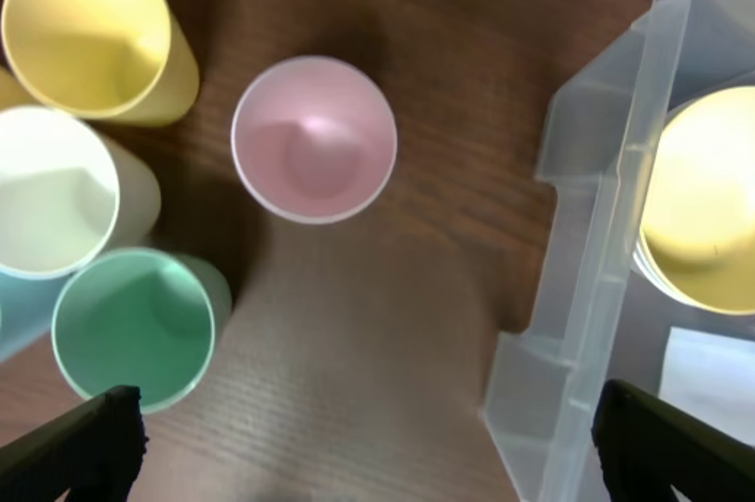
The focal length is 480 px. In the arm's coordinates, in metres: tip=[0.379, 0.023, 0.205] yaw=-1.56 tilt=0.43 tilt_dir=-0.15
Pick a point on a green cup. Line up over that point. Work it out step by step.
Green cup: at (146, 302)
Where the gripper would land: (333, 283)
Gap right in the image ≈ -0.116 m
Gap up in the image ≈ -0.012 m
Image right, in the arm's axes = (cos(yaw), sin(yaw)) = (cos(-1.56), sin(-1.56)) = (0.011, -1.000)
Image up, in the arm's axes = (-sin(yaw), cos(yaw)) = (1.000, 0.011)
Move = gap right × image right + gap up × image up = -0.116 × (0.011, -1.000) + (-0.012) × (1.000, 0.011) = (-0.013, 0.116) m
Goal = tip + move = (0.379, 0.023) + (-0.013, 0.116) = (0.366, 0.139) m
Length of the move = √((-0.013)² + 0.116²) = 0.117 m
Lined up to begin with (within 0.02 m)? 0.117 ≥ 0.02, so no
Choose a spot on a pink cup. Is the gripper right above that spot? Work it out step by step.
Pink cup: at (316, 142)
Where the gripper would land: (333, 283)
Gap right in the image ≈ -0.012 m
Gap up in the image ≈ 0.090 m
Image right, in the arm's axes = (cos(yaw), sin(yaw)) = (cos(-1.56), sin(-1.56)) = (0.011, -1.000)
Image up, in the arm's axes = (-sin(yaw), cos(yaw)) = (1.000, 0.011)
Move = gap right × image right + gap up × image up = -0.012 × (0.011, -1.000) + 0.090 × (1.000, 0.011) = (0.090, 0.013) m
Goal = tip + move = (0.379, 0.023) + (0.090, 0.013) = (0.469, 0.036) m
Length of the move = √(0.090² + 0.013²) = 0.091 m
Lined up (within 0.02 m)? 0.091 ≥ 0.02, so no
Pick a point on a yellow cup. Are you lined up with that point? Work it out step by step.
Yellow cup: at (98, 50)
Where the gripper would land: (333, 283)
Gap right in the image ≈ -0.137 m
Gap up in the image ≈ 0.136 m
Image right, in the arm's axes = (cos(yaw), sin(yaw)) = (cos(-1.56), sin(-1.56)) = (0.011, -1.000)
Image up, in the arm's axes = (-sin(yaw), cos(yaw)) = (1.000, 0.011)
Move = gap right × image right + gap up × image up = -0.137 × (0.011, -1.000) + 0.136 × (1.000, 0.011) = (0.134, 0.138) m
Goal = tip + move = (0.379, 0.023) + (0.134, 0.138) = (0.513, 0.161) m
Length of the move = √(0.134² + 0.138²) = 0.192 m
Lined up (within 0.02 m)? 0.192 ≥ 0.02, so no
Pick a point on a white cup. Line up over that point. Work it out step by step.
White cup: at (56, 197)
Where the gripper would land: (333, 283)
Gap right in the image ≈ -0.166 m
Gap up in the image ≈ 0.052 m
Image right, in the arm's axes = (cos(yaw), sin(yaw)) = (cos(-1.56), sin(-1.56)) = (0.011, -1.000)
Image up, in the arm's axes = (-sin(yaw), cos(yaw)) = (1.000, 0.011)
Move = gap right × image right + gap up × image up = -0.166 × (0.011, -1.000) + 0.052 × (1.000, 0.011) = (0.050, 0.167) m
Goal = tip + move = (0.379, 0.023) + (0.050, 0.167) = (0.429, 0.190) m
Length of the move = √(0.050² + 0.167²) = 0.174 m
Lined up to begin with (within 0.02 m)? 0.174 ≥ 0.02, so no
